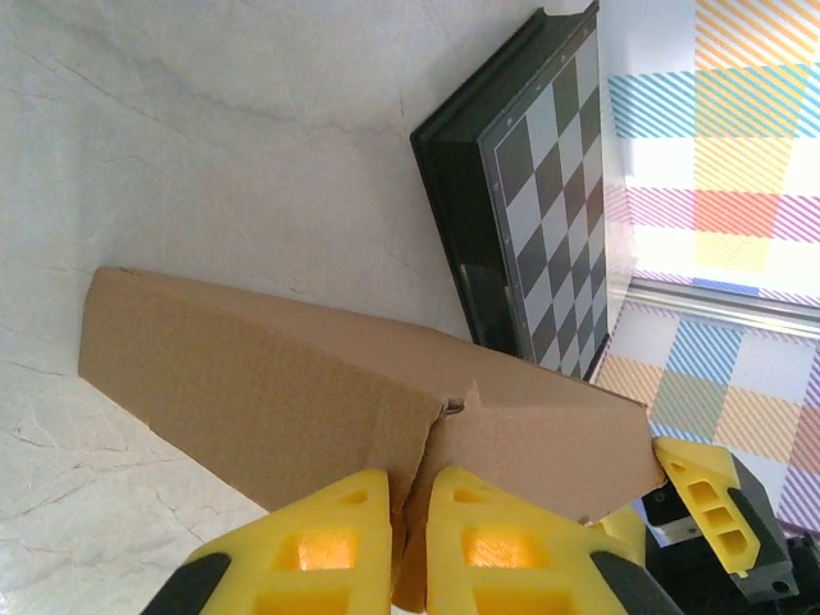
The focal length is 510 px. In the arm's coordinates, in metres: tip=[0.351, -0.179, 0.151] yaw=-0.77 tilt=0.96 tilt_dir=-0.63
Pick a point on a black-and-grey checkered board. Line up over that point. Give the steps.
Black-and-grey checkered board: pixel (547, 156)
Going straight down, the gripper lands at: (292, 444)
Error right in the image: about 0.277 m
Error up in the image: about 0.047 m
Image right, in the arm's axes = (cos(yaw), sin(yaw)) = (cos(-0.77), sin(-0.77)) = (0.718, -0.696)
Image up, in the arm's axes = (-sin(yaw), cos(yaw)) = (0.696, 0.718)
Move = error right * image right + error up * image up = 0.277 * (0.718, -0.696) + 0.047 * (0.696, 0.718) = (0.232, -0.159) m
Target = tip + move = (0.351, -0.179) + (0.232, -0.159) = (0.583, -0.338) m
Distance to move = sqrt(0.232^2 + (-0.159)^2) = 0.281 m
Lined up already (within 0.02 m)? 0.281 >= 0.02, so no
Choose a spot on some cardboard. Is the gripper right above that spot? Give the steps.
Cardboard: pixel (288, 396)
Going straight down, the gripper lands at: (292, 444)
Error right in the image: about 0.006 m
Error up in the image: about 0.006 m
Image right, in the arm's axes = (cos(yaw), sin(yaw)) = (cos(-0.77), sin(-0.77)) = (0.718, -0.696)
Image up, in the arm's axes = (-sin(yaw), cos(yaw)) = (0.696, 0.718)
Move = error right * image right + error up * image up = 0.006 * (0.718, -0.696) + 0.006 * (0.696, 0.718) = (0.008, 0.000) m
Target = tip + move = (0.351, -0.179) + (0.008, 0.000) = (0.359, -0.179) m
Distance to move = sqrt(0.008^2 + 0.000^2) = 0.008 m
Lined up (within 0.02 m)? 0.008 < 0.02, so yes
